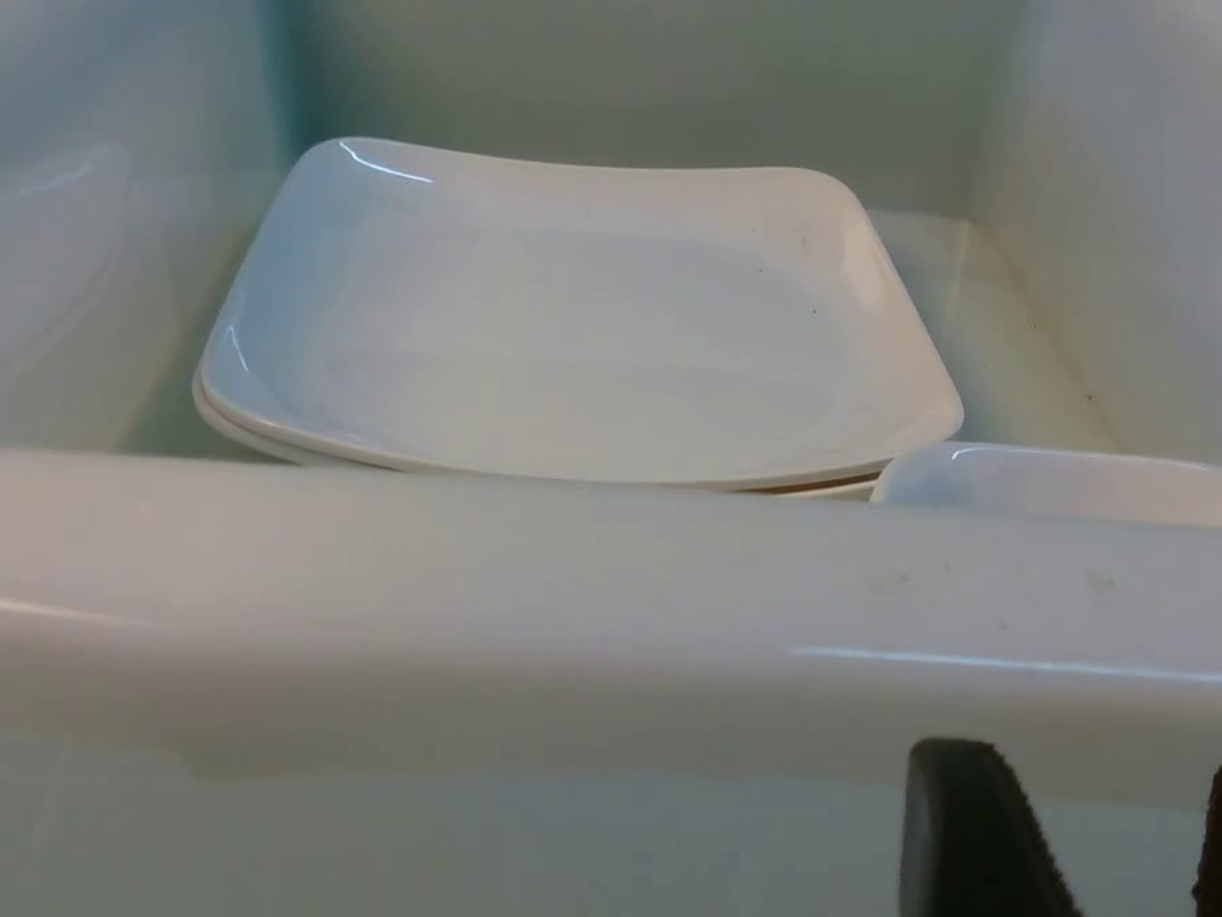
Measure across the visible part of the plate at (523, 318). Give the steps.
True size ≈ 22.5 cm
Edge pixels: (231, 294), (930, 342)
Size in pixels = √((930 - 231)² + (342 - 294)²) = 701 px
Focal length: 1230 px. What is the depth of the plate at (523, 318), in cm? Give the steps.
Depth = focal length × true size / size in pixels = 1230 × 22.5 / 701 = 39.5 cm
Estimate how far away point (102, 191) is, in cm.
37.7
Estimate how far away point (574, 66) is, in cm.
53.1
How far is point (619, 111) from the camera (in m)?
0.55
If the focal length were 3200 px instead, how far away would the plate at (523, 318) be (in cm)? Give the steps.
Depth = focal length × true size / size in pixels = 3200 × 22.5 / 701 = 102.7 cm
